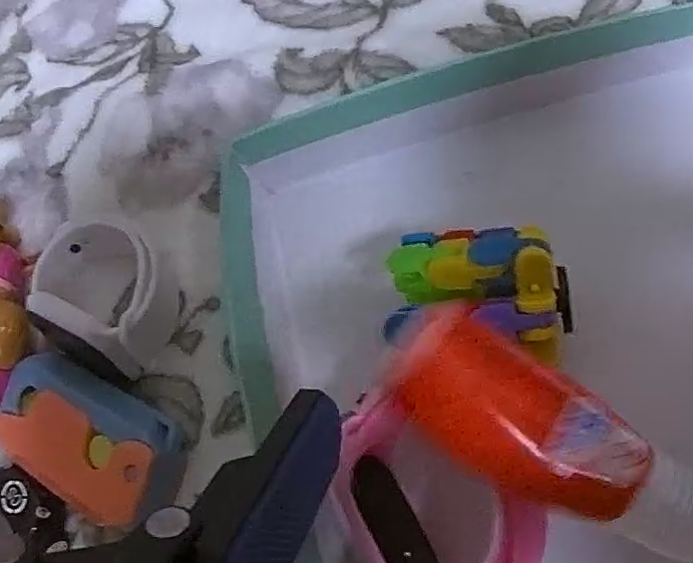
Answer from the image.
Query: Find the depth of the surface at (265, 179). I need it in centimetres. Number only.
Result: 19.3
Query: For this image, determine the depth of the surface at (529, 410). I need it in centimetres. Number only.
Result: 11.0
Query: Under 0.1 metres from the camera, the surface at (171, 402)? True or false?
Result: False
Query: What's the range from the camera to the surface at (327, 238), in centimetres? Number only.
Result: 19.1
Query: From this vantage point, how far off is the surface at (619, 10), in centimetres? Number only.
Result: 19.2
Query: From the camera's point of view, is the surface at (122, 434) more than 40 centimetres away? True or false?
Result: False
